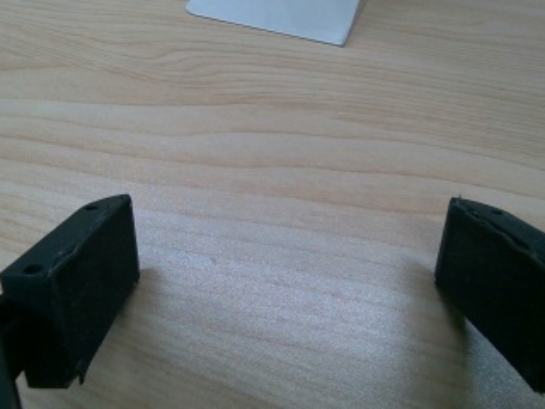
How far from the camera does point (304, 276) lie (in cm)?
10.0

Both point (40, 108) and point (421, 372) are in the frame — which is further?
point (40, 108)

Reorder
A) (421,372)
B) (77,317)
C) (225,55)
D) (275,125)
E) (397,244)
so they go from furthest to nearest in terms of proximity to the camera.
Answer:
1. (225,55)
2. (275,125)
3. (397,244)
4. (421,372)
5. (77,317)

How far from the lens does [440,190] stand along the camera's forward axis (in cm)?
12.0

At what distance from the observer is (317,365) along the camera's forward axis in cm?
8.7

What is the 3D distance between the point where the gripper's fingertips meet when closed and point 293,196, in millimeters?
10

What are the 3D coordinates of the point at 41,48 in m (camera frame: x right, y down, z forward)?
(-0.103, -0.070, 0.160)

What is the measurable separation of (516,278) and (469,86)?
0.364 ft

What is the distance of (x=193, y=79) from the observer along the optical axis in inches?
5.90

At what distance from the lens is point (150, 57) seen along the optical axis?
0.519 ft

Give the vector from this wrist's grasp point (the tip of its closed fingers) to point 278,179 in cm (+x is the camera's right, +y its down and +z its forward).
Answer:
(-0.2, -1.4, 0.7)

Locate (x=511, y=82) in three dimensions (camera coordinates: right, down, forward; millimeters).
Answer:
(98, -50, 156)

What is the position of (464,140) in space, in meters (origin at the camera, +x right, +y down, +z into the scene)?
(0.068, -0.023, 0.134)

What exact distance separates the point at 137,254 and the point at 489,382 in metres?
0.09

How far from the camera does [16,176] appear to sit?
0.12 meters

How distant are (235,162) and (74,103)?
0.07 metres

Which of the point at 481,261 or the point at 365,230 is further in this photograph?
the point at 365,230

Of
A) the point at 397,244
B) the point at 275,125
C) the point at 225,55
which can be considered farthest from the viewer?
the point at 225,55

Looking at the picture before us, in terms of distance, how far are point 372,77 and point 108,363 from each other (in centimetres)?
13.9

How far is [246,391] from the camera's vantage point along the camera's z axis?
0.08 meters

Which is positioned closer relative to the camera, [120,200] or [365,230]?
[120,200]

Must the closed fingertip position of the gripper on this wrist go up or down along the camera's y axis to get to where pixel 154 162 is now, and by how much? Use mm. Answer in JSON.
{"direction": "up", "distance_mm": 20}

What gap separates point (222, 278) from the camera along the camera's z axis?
0.10 m

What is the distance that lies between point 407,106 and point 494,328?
0.309 feet

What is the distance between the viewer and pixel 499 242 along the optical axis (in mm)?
72

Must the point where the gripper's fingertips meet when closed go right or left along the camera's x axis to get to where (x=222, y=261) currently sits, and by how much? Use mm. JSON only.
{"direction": "left", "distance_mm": 18}

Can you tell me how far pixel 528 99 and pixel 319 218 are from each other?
0.10 m
